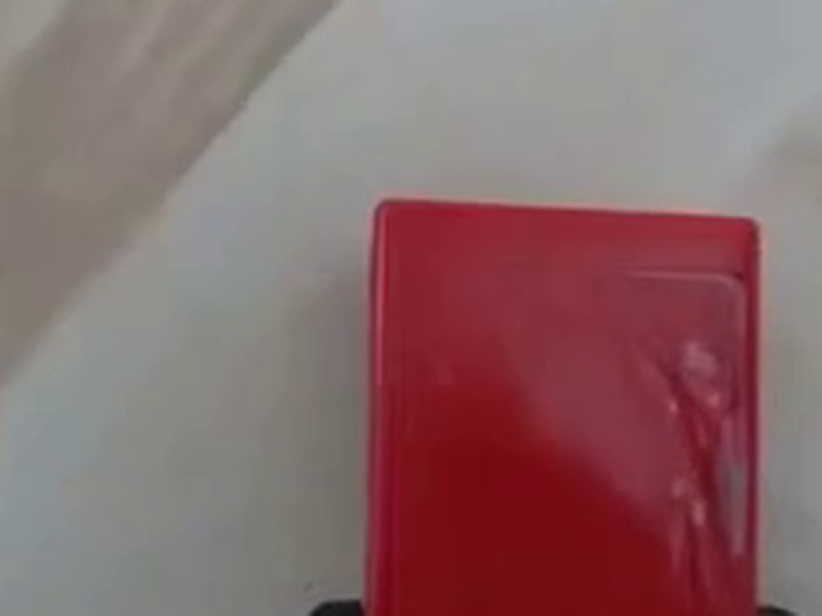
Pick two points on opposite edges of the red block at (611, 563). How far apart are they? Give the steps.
Physical size ≈ 3.3 cm
Opposite edges: (366, 561), (757, 565)
Apparent size = √((757 - 366)² + (565 - 561)²) = 391 px
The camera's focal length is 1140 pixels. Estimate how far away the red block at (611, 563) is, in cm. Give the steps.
Distance = focal length × physical size / apparent size = 1140 × 3.3 / 391 = 9.6 cm
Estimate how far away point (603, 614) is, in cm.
9.4
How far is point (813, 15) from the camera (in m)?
0.112
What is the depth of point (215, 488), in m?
0.110
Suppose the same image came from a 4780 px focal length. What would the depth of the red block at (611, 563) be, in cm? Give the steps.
Distance = focal length × physical size / apparent size = 4780 × 3.3 / 391 = 40.3 cm
